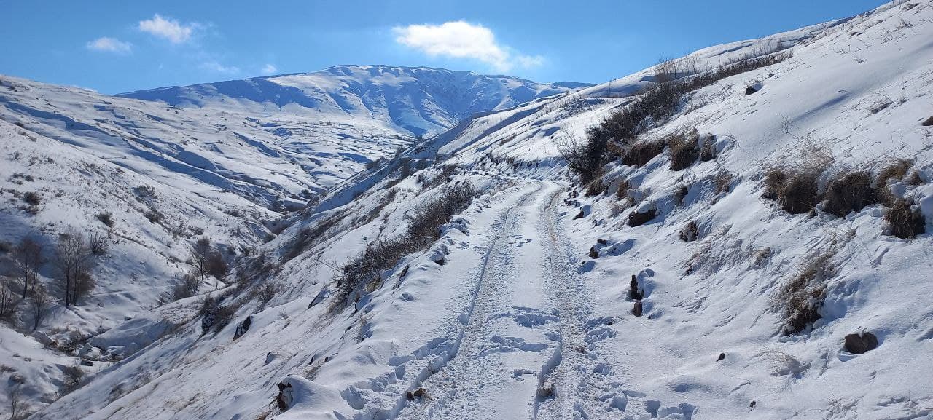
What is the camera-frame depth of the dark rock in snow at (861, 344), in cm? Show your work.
Opposite edges: (843, 345), (878, 341)
Real size across the line of sight ≈ 38.2 cm
Size in the image = √((878 − 843)² + (345 − 341)²) = 35 px
Focal length ≈ 460 px
Depth = focal length × real size ÷ size in the image = 460 × 38.2 ÷ 35 = 502.1 cm
